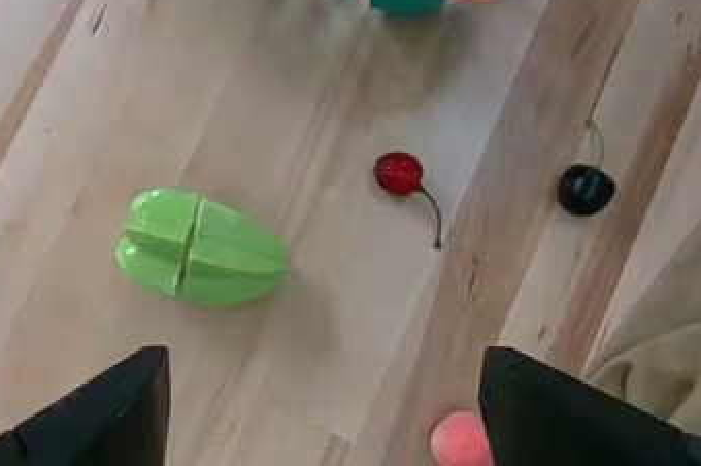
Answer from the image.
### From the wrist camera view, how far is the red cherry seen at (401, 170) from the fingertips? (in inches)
9.1 in.

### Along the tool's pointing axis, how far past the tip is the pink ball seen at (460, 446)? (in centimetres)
Roughly 16.0 cm.

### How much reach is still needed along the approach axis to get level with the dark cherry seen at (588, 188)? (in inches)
Approx. 8.5 in.

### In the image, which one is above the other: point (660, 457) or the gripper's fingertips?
In the image, the gripper's fingertips are above point (660, 457).

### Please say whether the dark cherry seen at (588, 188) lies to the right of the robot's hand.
Yes.

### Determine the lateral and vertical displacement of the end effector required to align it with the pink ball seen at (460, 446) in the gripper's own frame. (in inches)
You'd move 2.8 in right and 4.9 in down.

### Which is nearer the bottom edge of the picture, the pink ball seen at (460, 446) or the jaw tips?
The pink ball seen at (460, 446) is nearer the bottom of the picture than the jaw tips.

